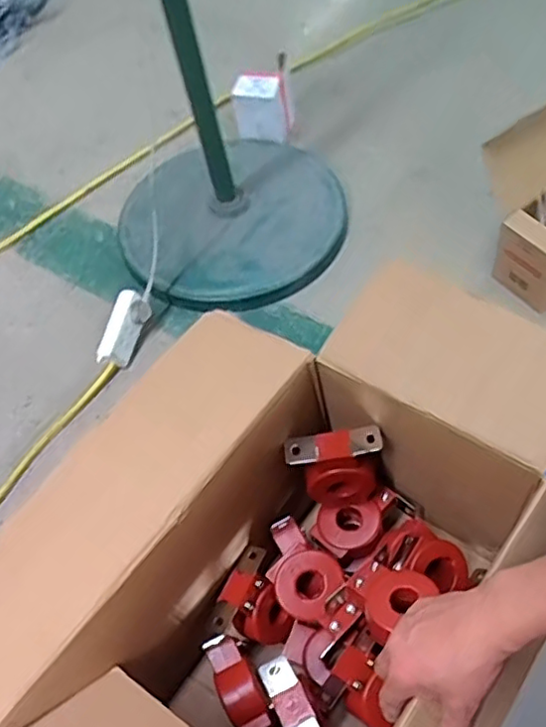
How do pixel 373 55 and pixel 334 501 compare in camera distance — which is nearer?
pixel 334 501

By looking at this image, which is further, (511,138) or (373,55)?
(373,55)

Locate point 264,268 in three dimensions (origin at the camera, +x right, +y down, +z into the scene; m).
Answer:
(-0.006, -0.145, 1.077)

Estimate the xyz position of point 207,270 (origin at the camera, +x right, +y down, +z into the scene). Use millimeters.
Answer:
(-97, -139, 1079)

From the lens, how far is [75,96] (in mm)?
1502

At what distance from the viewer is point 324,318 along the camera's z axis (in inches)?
42.29

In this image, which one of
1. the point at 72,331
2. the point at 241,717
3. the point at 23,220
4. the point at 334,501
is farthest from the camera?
the point at 23,220

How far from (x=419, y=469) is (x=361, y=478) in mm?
68

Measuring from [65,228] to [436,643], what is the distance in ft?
3.492

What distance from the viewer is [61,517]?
2.140ft

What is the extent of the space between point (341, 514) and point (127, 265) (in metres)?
0.623

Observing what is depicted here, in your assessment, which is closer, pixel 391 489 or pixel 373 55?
pixel 391 489

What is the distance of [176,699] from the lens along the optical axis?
724 millimetres

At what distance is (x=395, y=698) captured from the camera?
457 millimetres

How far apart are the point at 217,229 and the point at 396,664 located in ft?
2.845

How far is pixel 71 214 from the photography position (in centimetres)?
128.0

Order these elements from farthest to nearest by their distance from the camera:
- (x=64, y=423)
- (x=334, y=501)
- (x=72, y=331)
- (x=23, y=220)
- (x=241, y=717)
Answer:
(x=23, y=220) > (x=72, y=331) > (x=64, y=423) > (x=334, y=501) > (x=241, y=717)

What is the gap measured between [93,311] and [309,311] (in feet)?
1.188

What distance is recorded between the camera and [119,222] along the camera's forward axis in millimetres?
1220

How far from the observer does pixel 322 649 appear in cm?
67.0

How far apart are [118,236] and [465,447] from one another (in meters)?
0.811

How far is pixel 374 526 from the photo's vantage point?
749mm

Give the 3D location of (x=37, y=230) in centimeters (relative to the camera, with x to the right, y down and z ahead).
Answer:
(-41.8, -22.3, 127.8)
